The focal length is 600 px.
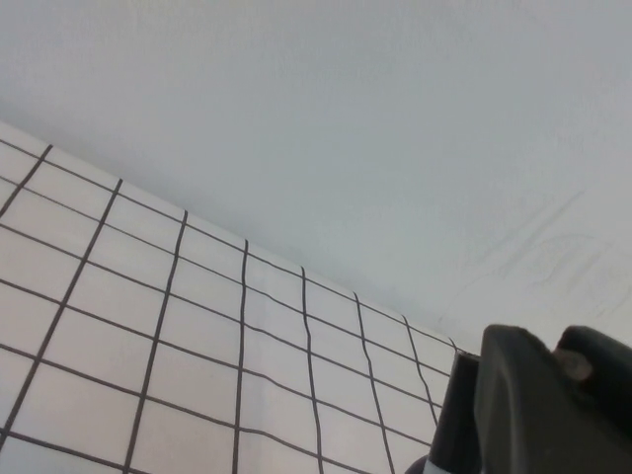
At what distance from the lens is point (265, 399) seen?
1.047 feet

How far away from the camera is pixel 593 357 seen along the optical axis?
0.098 m

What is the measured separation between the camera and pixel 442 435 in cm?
16.6

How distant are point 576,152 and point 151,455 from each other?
0.344 meters

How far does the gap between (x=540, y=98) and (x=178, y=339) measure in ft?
0.927

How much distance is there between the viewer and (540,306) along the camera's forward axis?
49.8 centimetres

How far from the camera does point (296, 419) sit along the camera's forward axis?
1.052ft

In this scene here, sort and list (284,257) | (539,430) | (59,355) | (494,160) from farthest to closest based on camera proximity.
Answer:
(284,257) > (494,160) > (59,355) > (539,430)

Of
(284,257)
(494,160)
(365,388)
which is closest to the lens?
(365,388)

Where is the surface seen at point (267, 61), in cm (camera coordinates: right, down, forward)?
(-2.7, -11.7, 38.3)

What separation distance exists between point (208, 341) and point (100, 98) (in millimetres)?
180

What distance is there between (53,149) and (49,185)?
4.5 cm

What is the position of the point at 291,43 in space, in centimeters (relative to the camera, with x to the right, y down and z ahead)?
(-1.2, -12.7, 37.8)

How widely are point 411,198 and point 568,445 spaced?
378mm

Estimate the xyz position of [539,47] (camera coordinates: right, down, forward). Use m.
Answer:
(0.147, -0.127, 0.386)

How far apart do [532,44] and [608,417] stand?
350mm

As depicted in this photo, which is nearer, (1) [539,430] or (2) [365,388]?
(1) [539,430]

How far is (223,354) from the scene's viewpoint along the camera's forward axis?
0.331m

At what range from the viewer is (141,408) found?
27.0 centimetres

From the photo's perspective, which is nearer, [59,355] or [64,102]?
[59,355]

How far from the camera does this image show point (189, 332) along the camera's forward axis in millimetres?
329

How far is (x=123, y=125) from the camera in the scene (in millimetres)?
402

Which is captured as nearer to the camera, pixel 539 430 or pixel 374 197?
pixel 539 430
